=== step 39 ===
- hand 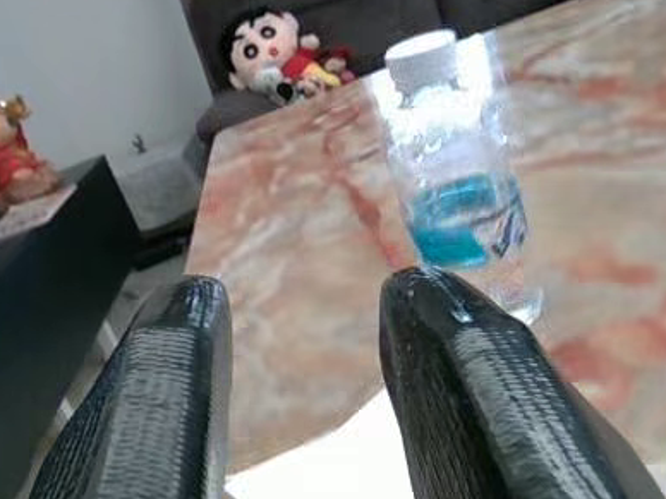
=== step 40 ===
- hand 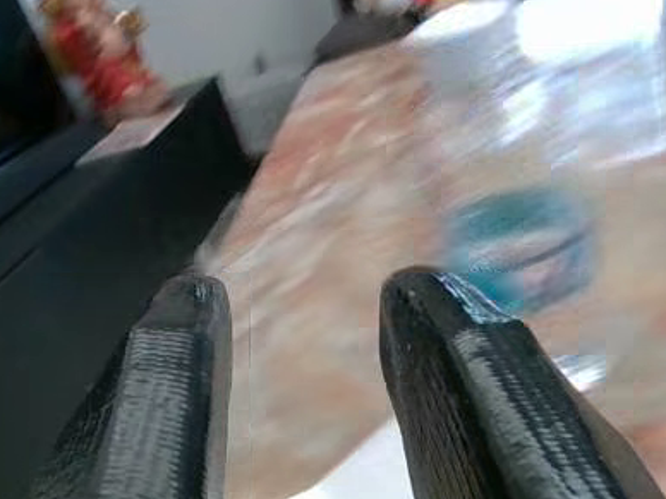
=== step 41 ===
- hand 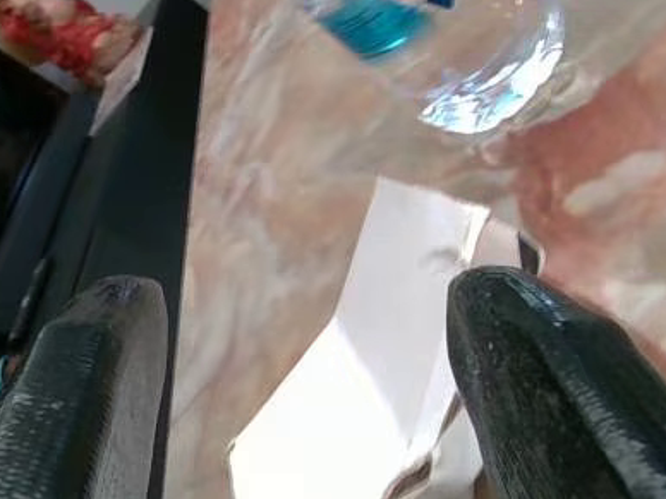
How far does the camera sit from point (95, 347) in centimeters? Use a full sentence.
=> From where the picture was taken, point (95, 347) is about 7.0 centimeters away.
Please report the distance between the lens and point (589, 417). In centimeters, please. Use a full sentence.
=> From where the picture was taken, point (589, 417) is about 6.6 centimeters away.
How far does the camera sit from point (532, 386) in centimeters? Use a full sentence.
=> Relative to the camera, point (532, 386) sits at a depth of 7.7 centimeters.
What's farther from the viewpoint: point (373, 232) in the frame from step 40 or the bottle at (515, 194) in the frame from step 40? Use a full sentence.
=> Of point (373, 232) in the frame from step 40 and the bottle at (515, 194) in the frame from step 40, the camera is farther from point (373, 232) in the frame from step 40.
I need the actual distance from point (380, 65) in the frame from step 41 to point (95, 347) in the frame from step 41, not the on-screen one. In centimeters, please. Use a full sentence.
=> Measured point to point, point (380, 65) in the frame from step 41 and point (95, 347) in the frame from step 41 are 15.6 centimeters apart.
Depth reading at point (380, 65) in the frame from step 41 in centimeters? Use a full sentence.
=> The distance between the lens and point (380, 65) in the frame from step 41 is 20.7 centimeters.
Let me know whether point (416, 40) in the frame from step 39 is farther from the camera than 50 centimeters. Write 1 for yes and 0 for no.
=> 0
